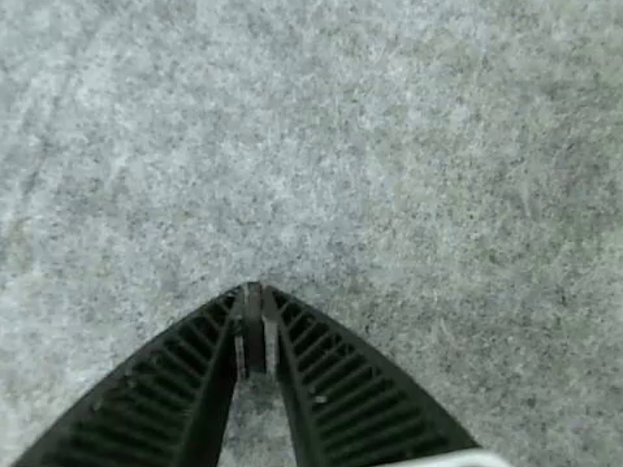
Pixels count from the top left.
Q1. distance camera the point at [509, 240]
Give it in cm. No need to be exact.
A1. about 13 cm

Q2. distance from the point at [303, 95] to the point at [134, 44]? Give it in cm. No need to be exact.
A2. about 4 cm

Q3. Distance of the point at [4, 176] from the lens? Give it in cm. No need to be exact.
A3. about 12 cm

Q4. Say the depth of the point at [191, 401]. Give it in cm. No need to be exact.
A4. about 9 cm

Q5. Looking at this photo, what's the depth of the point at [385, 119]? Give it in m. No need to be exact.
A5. about 0.13 m

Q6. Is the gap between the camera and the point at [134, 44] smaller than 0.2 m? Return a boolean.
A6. true

